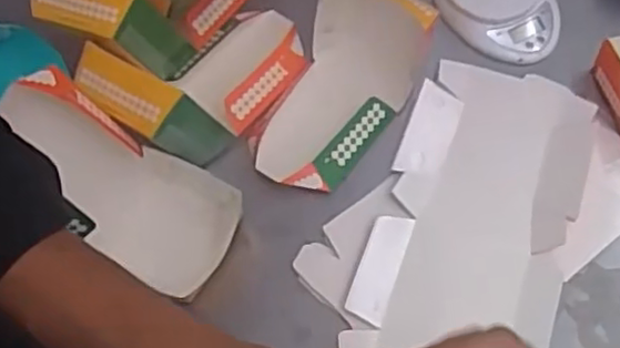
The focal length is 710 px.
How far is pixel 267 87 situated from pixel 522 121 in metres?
0.256

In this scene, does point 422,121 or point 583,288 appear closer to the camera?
point 583,288

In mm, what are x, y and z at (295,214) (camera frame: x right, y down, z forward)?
(-10, 38, 673)

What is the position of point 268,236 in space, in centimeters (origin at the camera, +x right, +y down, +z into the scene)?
(-3.4, 5.8, 66.6)

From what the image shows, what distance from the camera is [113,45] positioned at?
2.144 ft

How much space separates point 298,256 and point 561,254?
0.782ft

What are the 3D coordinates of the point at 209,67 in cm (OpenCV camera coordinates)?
(-9.4, -10.4, 72.1)

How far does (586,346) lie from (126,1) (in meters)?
0.506

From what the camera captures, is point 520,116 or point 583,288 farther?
point 520,116

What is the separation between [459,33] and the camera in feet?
2.408

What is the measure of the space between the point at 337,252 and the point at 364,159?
0.099 m

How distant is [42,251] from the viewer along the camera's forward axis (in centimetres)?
38.4

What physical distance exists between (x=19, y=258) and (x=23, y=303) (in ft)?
0.078

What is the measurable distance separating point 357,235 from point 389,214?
36 mm

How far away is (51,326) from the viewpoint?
36.5 centimetres

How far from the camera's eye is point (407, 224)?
0.646m

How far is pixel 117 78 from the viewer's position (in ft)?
2.056

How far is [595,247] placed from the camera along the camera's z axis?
625mm

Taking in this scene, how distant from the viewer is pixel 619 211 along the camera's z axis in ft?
2.085

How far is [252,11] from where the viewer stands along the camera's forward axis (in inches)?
30.37
